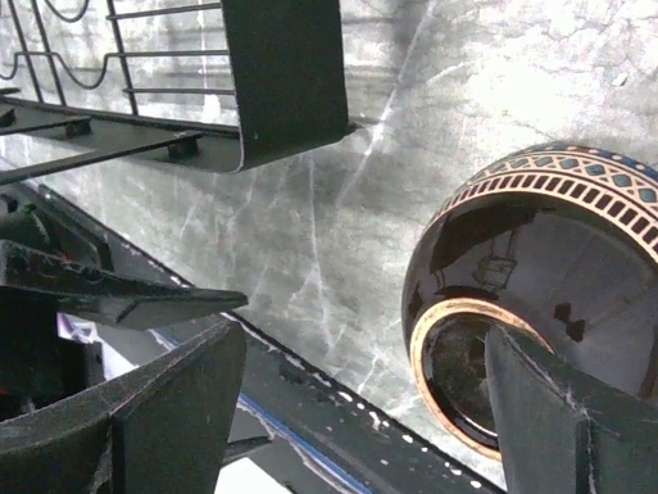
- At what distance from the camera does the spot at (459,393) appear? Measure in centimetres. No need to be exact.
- Around 17 centimetres.
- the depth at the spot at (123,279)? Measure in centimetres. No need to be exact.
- Around 29 centimetres.
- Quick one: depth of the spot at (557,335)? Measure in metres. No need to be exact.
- Around 0.14 metres.
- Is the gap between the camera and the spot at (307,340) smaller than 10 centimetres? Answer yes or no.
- No.
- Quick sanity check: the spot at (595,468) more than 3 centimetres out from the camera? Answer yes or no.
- Yes.
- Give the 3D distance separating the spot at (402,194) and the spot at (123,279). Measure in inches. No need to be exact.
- Around 6 inches.
